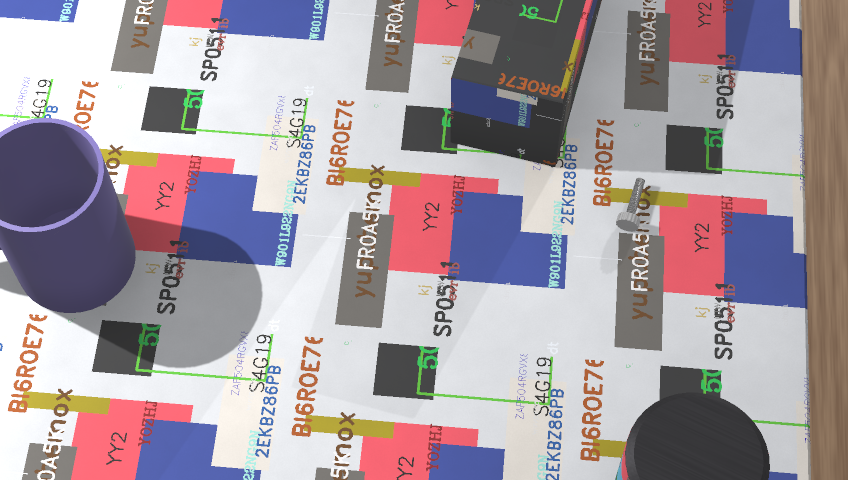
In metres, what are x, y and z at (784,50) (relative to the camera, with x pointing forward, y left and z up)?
(1.058, -0.240, 0.126)

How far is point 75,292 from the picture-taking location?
95.0cm

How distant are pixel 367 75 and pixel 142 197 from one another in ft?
0.553

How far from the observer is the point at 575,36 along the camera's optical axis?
0.971 metres

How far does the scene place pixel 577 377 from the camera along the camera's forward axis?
0.951 m

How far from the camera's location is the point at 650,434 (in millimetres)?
818

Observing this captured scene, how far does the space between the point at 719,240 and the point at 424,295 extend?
0.188 metres

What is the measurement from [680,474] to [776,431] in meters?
0.148

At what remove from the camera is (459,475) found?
0.924 meters

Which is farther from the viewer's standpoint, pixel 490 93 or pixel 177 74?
pixel 177 74

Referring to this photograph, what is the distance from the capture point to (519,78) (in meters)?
0.957

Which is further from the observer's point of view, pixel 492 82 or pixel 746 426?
pixel 492 82

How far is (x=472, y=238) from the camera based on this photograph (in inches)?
39.17

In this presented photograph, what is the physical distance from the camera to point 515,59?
3.161 ft

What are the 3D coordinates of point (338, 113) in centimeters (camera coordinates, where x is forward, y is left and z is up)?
(103.8, 5.6, 8.3)

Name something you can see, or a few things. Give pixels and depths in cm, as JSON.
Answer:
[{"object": "bolt", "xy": [630, 216], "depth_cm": 98.5}]

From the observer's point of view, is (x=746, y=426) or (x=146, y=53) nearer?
(x=746, y=426)

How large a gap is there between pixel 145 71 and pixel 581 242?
311 mm
